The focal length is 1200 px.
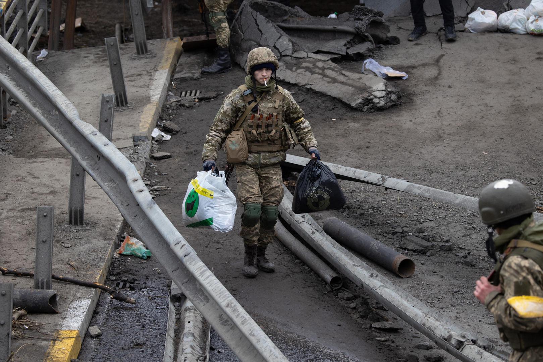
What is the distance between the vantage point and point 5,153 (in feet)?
46.2

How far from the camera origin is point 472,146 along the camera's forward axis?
15.2m

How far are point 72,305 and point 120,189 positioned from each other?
1.25 metres

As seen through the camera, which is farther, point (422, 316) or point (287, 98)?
point (287, 98)

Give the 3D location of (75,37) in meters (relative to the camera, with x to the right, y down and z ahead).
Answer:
(-4.60, -3.38, 28.12)

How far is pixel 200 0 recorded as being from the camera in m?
21.1

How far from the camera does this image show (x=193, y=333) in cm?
756

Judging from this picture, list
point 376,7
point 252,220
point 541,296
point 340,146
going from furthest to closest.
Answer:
point 376,7, point 340,146, point 252,220, point 541,296

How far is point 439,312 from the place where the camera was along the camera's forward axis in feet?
26.6

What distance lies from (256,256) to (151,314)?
1.82 m

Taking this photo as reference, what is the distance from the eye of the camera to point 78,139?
863 centimetres

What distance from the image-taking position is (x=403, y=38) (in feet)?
73.3

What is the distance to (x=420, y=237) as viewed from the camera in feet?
38.0

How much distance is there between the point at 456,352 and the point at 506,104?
34.2ft

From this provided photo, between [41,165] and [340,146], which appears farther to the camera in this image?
[340,146]

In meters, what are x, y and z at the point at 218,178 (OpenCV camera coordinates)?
(-0.42, -0.02, 9.41)

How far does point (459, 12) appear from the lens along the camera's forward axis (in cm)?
2380

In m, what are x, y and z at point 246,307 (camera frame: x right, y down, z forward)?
(-0.20, 0.99, 9.42)

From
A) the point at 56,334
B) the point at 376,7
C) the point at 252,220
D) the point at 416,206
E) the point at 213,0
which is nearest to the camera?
the point at 56,334

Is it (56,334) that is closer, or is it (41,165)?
(56,334)

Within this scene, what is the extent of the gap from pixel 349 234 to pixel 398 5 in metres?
14.8

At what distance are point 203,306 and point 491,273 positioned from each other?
4.77ft

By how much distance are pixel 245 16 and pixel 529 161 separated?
798 centimetres
